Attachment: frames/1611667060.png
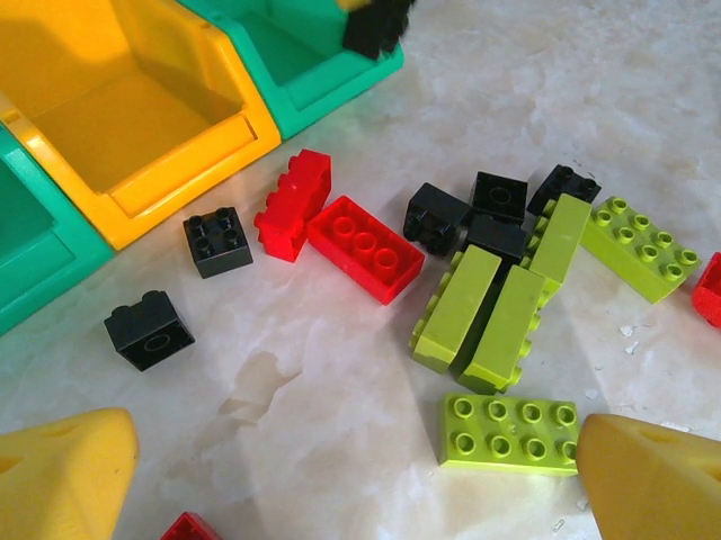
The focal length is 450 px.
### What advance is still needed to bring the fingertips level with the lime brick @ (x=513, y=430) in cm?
8.3 cm

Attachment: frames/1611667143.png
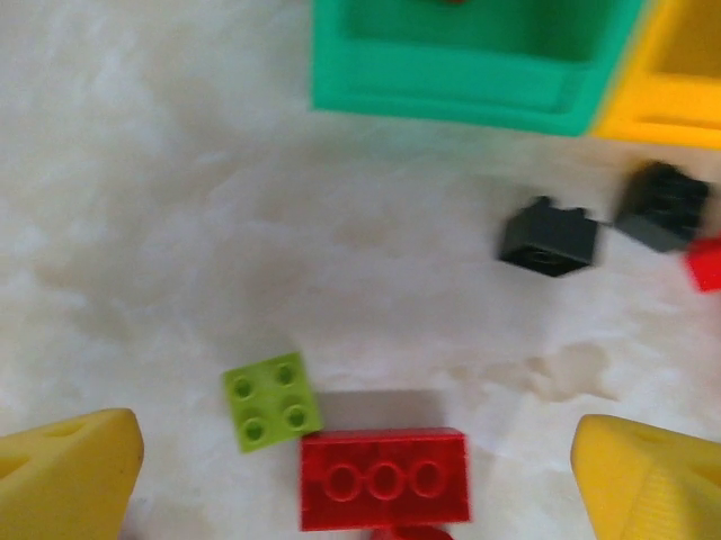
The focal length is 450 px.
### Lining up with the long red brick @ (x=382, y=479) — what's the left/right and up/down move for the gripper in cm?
1.0 cm to the right, 7.1 cm down

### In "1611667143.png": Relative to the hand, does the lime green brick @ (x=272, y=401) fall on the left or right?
left

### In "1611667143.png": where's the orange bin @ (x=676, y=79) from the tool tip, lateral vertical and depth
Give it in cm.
12.8 cm to the right, 6.5 cm up, 12.5 cm forward

